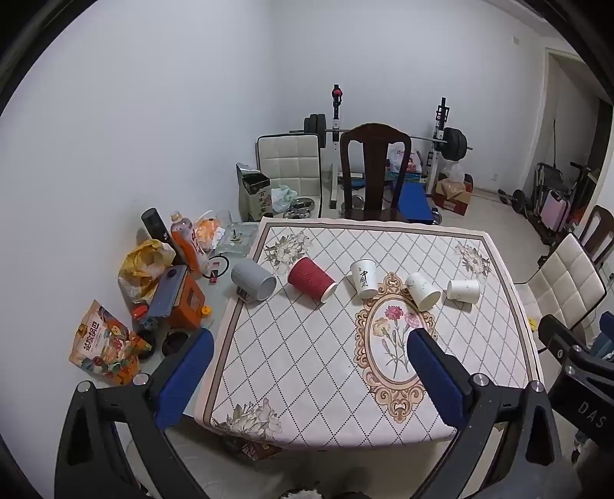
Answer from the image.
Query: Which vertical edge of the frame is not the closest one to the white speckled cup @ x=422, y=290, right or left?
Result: Left
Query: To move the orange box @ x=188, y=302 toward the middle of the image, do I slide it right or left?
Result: Right
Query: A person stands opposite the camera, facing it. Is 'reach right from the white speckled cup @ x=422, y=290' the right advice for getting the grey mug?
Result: Yes
